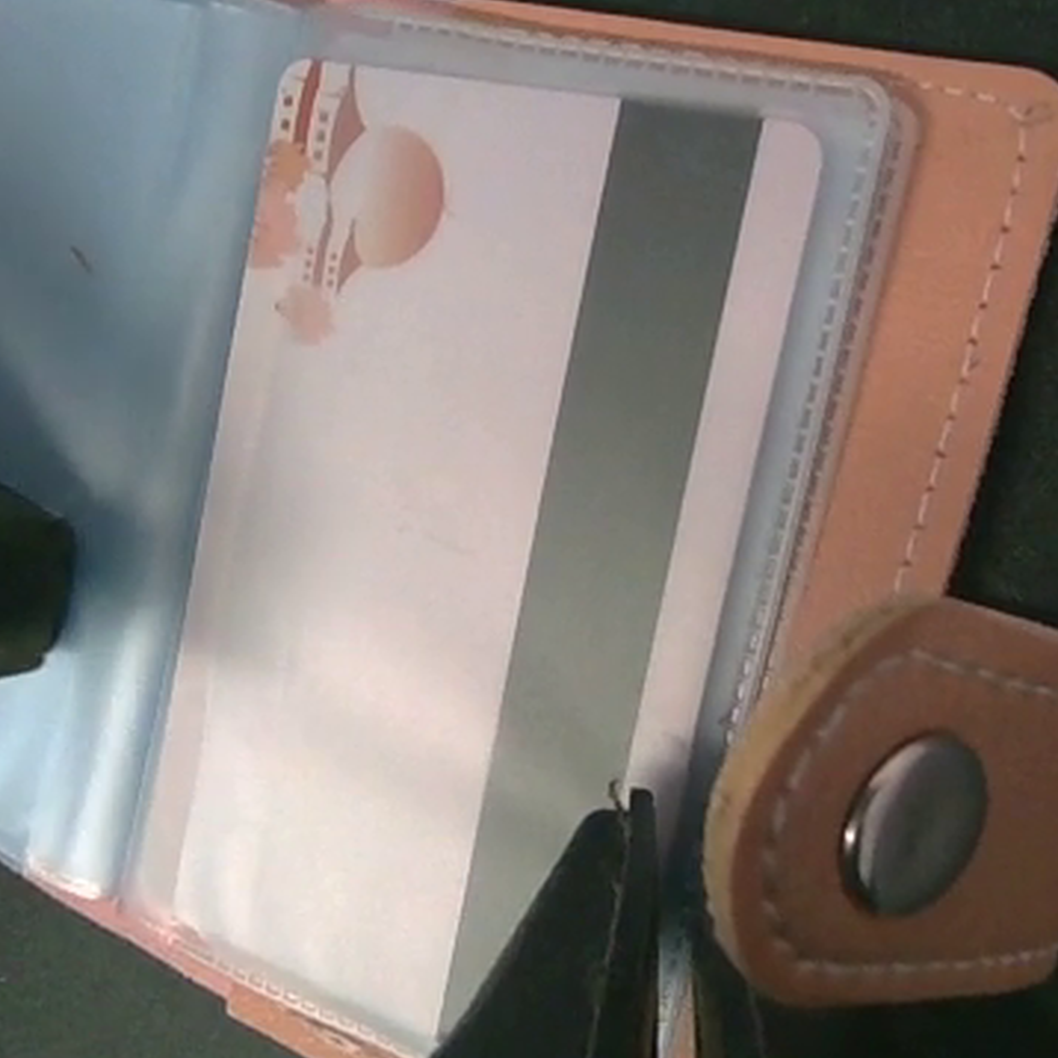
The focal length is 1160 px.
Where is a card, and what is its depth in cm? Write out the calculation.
Location: (515, 308)
Endpoints: (376, 1032), (557, 92)
Apparent size = sqrt((557 - 376)**2 + (1032 - 92)**2) = 957 px
True size ~ 9.0 cm
Depth = focal length * true size / apparent size = 1160 * 9.0 / 957 = 10.9 cm
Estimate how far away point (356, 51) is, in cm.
11.4
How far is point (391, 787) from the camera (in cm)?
11.0
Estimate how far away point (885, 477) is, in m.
0.093
